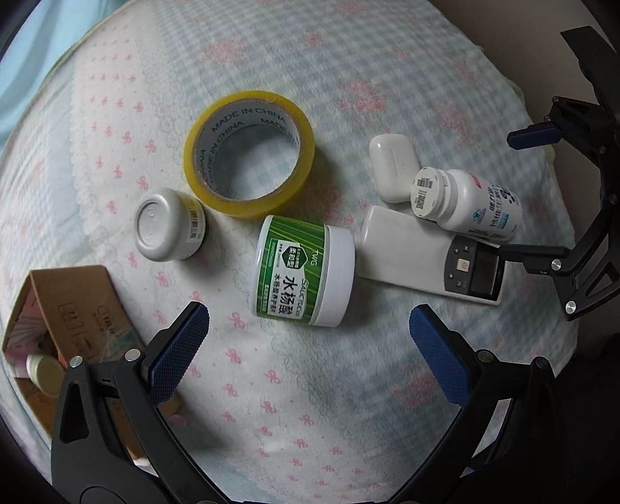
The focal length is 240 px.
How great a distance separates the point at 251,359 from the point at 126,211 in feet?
0.596

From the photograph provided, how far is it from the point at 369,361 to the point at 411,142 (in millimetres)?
192

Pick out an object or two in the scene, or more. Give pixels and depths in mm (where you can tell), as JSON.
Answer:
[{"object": "green-labelled jar", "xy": [304, 270], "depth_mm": 126}, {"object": "white pill bottle", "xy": [463, 202], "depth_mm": 138}, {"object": "white earbud case", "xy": [393, 167], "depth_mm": 176}, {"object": "yellow tape roll", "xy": [249, 154], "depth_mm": 184}, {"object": "white remote", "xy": [430, 258], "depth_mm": 172}, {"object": "open cardboard box", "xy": [74, 310]}]

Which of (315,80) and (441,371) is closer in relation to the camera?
(441,371)

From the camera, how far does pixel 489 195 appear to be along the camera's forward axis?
136mm

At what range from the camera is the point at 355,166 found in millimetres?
185

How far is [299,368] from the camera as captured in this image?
181 millimetres

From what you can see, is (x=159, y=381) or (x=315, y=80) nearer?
(x=159, y=381)

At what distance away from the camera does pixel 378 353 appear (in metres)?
0.182

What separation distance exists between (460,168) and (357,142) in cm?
10.4

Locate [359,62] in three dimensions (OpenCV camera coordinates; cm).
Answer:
(5.0, -17.5, 18.7)

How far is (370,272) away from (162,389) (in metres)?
0.153

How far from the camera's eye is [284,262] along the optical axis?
0.409ft

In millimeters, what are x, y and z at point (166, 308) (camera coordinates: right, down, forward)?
(-131, 64, 183)

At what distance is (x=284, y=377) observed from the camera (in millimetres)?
181

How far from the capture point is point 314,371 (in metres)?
0.181

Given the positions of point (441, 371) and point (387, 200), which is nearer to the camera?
point (441, 371)

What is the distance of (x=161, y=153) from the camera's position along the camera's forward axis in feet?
0.595
